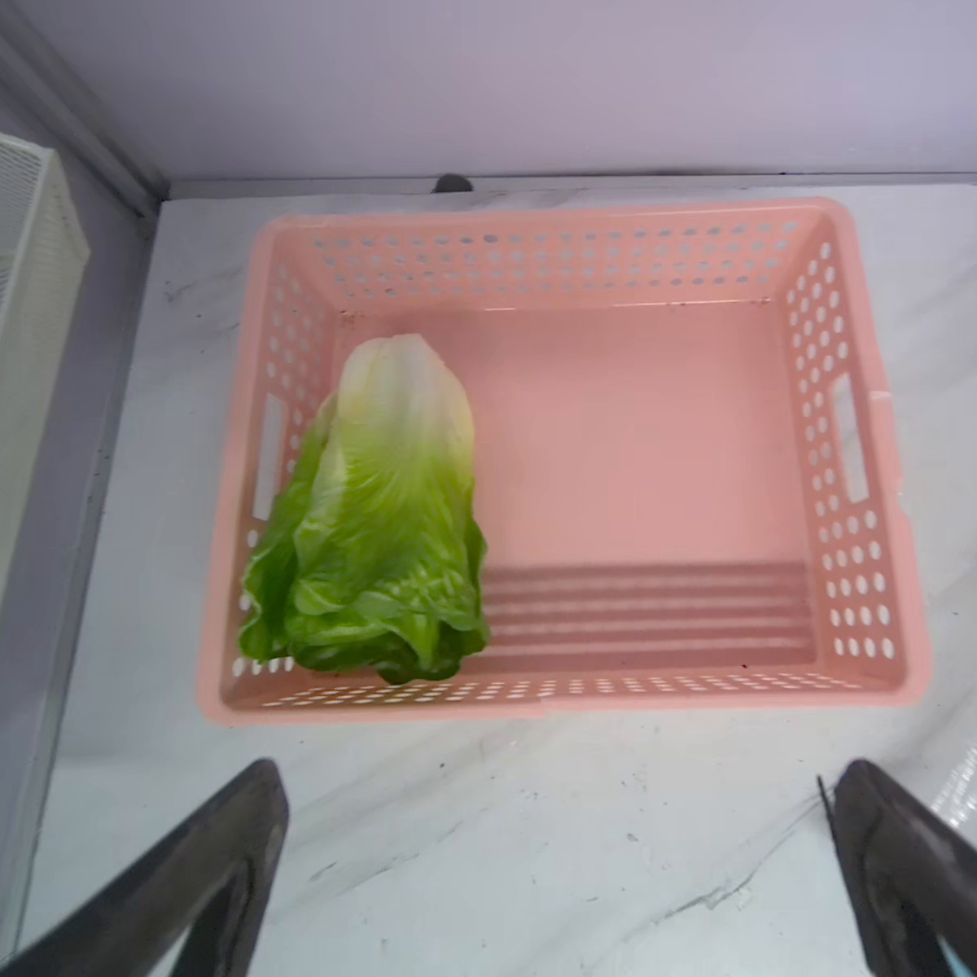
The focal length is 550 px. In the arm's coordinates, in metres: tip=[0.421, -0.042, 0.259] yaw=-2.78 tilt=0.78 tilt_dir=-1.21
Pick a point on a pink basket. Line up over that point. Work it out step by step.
Pink basket: pixel (561, 702)
Going straight down, the gripper lands at: (572, 717)
Offset right in the picture ≈ -0.005 m
Offset up in the picture ≈ 0.006 m
Picture right, in the arm's axes = (cos(yaw), sin(yaw)) = (cos(-2.78), sin(-2.78)) = (-0.935, -0.354)
Picture up, in the arm's axes = (-sin(yaw), cos(yaw)) = (0.354, -0.935)
Move = offset right × picture right + offset up × picture up = -0.005 × (-0.935, -0.354) + 0.006 × (0.354, -0.935) = (0.007, -0.004) m
New position = tip + move = (0.421, -0.042) + (0.007, -0.004) = (0.428, -0.046) m
Distance to move = √(0.007² + (-0.004)²) = 0.008 m
Lined up already (within 0.02 m)? 0.008 < 0.02, so yes
